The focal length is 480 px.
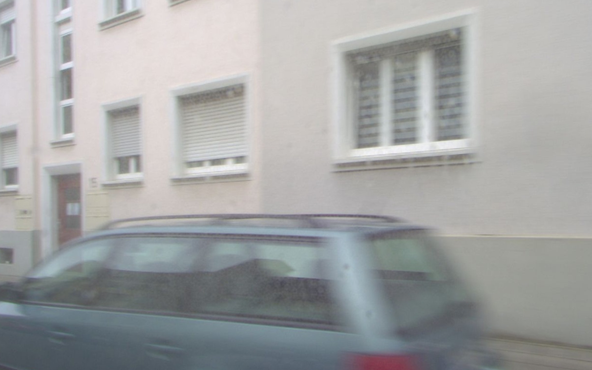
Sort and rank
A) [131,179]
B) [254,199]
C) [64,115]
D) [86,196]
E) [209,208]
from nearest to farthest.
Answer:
[254,199] → [209,208] → [131,179] → [86,196] → [64,115]

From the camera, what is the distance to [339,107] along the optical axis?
643 cm

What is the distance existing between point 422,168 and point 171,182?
16.2 ft

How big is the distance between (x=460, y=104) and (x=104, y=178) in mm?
7300

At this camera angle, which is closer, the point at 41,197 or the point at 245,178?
the point at 245,178

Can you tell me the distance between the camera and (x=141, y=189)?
30.8 feet

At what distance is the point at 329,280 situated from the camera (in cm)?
318

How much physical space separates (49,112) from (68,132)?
749mm

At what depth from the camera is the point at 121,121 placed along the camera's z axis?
10.1 metres

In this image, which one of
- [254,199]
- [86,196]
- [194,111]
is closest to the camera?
[254,199]

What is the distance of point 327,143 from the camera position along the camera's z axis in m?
6.48

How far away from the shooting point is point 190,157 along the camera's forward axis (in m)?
8.91

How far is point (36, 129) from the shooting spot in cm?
1181

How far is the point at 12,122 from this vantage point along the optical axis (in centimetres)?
1240

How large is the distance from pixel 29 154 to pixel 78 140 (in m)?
1.81

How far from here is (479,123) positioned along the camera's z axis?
5350 millimetres

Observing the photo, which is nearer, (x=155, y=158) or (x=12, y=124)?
(x=155, y=158)

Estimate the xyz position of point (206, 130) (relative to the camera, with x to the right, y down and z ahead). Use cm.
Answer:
(-157, -91, 870)

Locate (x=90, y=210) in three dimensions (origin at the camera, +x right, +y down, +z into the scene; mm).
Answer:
(-4270, 533, 10302)

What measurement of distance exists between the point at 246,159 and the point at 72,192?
6.30 meters

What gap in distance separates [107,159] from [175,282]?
7643 millimetres

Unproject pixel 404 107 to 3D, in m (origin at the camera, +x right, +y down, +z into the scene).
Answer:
(1.41, -0.96, 6.20)

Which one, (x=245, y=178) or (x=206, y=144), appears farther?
(x=206, y=144)
